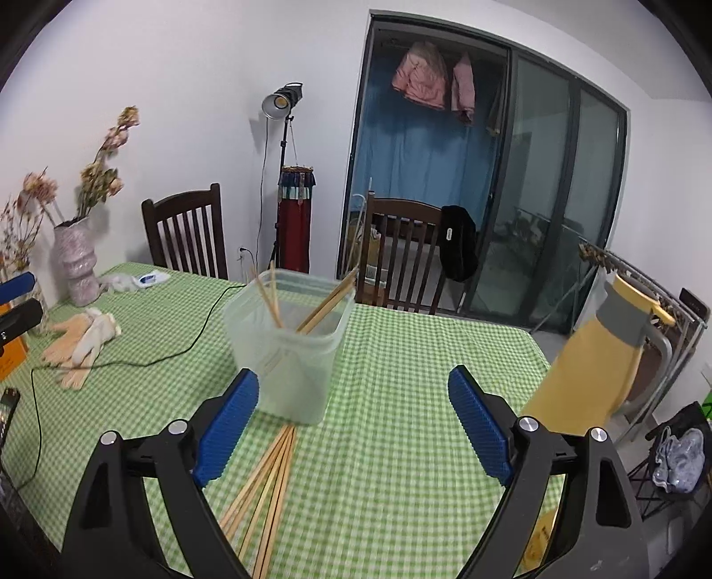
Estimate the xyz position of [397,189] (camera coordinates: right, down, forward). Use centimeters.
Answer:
(47.8, -117.4, 287.1)

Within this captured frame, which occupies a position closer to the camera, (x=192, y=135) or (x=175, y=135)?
(x=175, y=135)

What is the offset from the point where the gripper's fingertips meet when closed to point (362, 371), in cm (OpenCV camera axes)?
(1.5, 10.1, 35.0)

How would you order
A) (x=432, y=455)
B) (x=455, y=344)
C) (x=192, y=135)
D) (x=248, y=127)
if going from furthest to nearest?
1. (x=248, y=127)
2. (x=192, y=135)
3. (x=455, y=344)
4. (x=432, y=455)

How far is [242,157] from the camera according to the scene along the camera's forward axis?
140.7 cm

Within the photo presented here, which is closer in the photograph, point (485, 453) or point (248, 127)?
point (485, 453)

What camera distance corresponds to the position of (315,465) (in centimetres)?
30.9

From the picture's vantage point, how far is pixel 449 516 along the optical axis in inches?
9.69

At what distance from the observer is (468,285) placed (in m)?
2.15

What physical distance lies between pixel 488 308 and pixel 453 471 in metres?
2.21

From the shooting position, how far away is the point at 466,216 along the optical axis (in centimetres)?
99.8

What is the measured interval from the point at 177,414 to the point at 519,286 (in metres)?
2.47

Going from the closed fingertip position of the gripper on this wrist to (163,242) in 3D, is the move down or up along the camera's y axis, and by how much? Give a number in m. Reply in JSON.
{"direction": "up", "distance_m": 0.218}

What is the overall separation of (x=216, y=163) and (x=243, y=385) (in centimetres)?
146.8

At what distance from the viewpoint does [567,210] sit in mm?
1658

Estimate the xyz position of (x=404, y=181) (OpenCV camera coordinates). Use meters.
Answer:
(0.555, -1.248, 2.828)

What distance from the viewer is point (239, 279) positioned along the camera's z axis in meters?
1.67

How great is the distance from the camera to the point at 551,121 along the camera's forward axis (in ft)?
4.49

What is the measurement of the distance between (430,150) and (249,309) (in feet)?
9.56

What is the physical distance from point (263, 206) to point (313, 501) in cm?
176.3

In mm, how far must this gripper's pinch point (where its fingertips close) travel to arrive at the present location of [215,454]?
77

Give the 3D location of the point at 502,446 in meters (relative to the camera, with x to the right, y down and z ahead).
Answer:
(0.044, 0.044, 0.063)

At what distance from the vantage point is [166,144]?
0.79m

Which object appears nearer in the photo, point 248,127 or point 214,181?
point 214,181

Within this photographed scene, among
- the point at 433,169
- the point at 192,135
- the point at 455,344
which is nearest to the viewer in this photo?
the point at 455,344

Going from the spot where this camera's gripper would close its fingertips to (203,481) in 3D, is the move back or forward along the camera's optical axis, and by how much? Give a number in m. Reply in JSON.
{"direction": "back", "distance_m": 0.074}

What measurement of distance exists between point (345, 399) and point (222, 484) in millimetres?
236
